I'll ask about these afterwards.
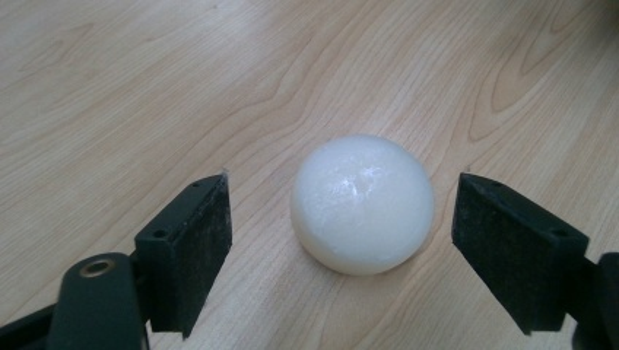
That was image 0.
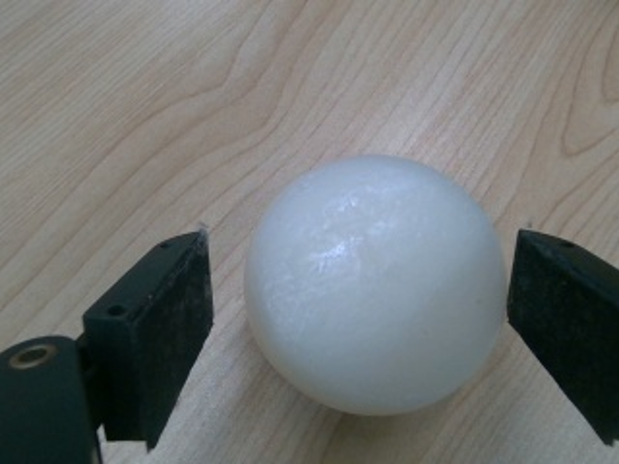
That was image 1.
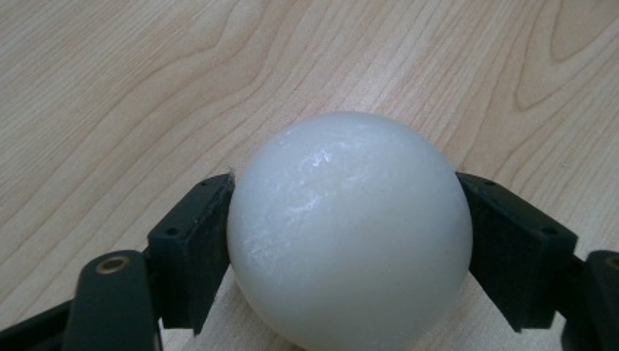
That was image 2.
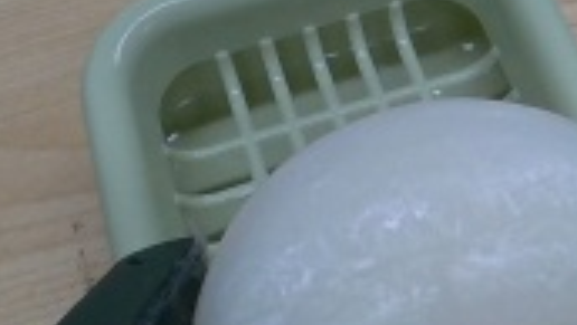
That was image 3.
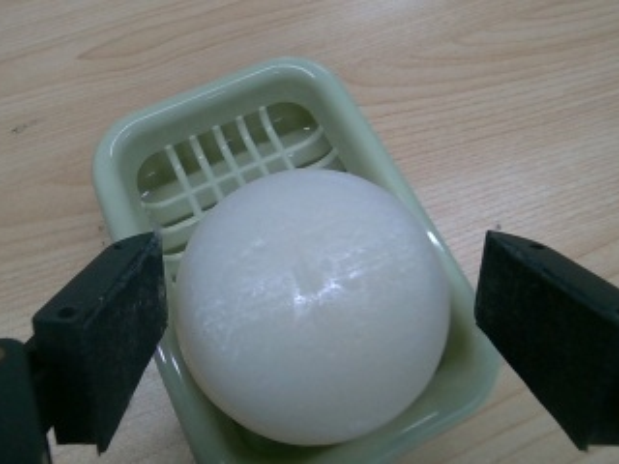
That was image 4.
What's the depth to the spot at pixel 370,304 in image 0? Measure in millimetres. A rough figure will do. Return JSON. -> {"value_mm": 153}
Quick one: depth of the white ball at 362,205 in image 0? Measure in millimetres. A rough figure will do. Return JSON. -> {"value_mm": 135}
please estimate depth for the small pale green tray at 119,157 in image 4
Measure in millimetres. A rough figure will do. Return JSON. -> {"value_mm": 126}
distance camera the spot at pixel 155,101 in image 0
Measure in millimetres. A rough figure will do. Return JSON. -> {"value_mm": 209}
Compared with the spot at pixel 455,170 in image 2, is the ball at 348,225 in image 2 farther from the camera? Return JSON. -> {"value": false}
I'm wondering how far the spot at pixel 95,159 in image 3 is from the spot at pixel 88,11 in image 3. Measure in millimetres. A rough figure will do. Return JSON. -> {"value_mm": 62}
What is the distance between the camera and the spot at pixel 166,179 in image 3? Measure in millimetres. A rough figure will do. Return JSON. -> {"value_mm": 132}
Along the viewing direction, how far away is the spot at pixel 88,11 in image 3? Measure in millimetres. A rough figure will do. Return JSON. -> {"value_mm": 180}
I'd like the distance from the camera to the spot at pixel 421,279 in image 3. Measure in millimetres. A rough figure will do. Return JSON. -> {"value_mm": 72}
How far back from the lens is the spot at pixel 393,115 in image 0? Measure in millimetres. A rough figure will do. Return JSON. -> {"value_mm": 198}
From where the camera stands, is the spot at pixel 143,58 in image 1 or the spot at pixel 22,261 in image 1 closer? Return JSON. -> {"value": "spot at pixel 22,261 in image 1"}
